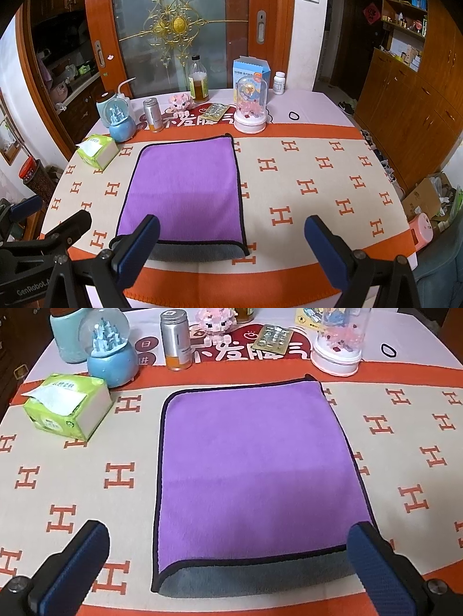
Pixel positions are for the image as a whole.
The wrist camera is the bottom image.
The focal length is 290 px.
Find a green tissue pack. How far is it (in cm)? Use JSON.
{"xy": [67, 406], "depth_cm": 40.5}
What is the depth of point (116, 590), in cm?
30.0
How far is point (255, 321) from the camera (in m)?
0.676
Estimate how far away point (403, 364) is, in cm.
57.9
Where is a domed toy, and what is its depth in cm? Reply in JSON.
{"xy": [340, 336], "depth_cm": 49.4}
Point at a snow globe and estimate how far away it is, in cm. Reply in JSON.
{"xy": [112, 350], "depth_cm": 47.7}
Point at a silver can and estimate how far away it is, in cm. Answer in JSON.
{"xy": [176, 340], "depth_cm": 50.0}
